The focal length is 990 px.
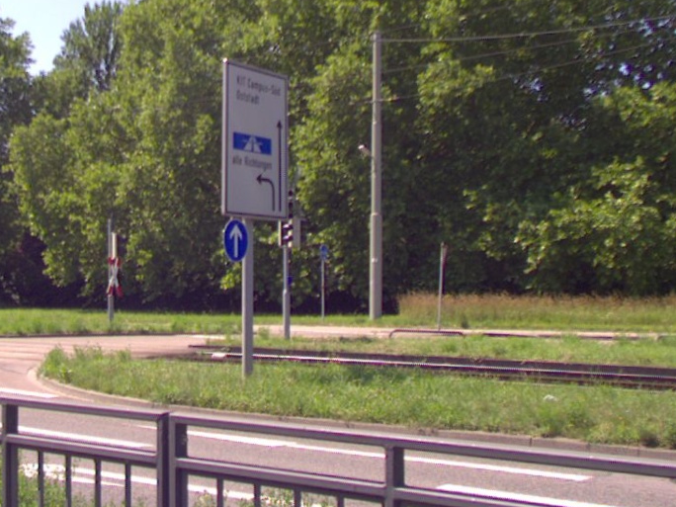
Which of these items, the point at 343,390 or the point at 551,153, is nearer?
the point at 343,390

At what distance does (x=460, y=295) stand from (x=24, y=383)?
29249 millimetres

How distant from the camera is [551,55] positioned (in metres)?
47.1

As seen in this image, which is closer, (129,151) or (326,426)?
(326,426)

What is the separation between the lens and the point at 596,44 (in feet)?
160

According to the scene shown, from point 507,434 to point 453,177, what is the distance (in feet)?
116

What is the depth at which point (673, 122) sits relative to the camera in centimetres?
4333

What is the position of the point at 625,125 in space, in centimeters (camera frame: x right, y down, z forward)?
(1097, -494, 4307)

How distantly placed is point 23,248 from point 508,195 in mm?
38504

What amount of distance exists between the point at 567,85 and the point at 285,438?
38650mm

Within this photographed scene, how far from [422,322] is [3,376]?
2082 centimetres

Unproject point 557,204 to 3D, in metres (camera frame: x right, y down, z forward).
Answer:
(8.32, -1.88, 42.09)

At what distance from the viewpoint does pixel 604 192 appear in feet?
143

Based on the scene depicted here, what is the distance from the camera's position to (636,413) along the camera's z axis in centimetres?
1113

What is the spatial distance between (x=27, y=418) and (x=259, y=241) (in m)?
33.6

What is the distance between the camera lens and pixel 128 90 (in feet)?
186

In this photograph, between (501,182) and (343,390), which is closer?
(343,390)

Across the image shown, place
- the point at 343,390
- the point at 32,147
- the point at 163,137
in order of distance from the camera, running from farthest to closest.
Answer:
1. the point at 32,147
2. the point at 163,137
3. the point at 343,390

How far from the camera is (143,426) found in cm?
1141

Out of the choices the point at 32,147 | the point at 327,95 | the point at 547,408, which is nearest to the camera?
the point at 547,408

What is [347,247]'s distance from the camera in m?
44.1

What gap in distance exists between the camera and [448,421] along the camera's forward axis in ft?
37.4

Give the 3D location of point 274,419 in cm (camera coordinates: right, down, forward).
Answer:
(-81, 199, 1229)
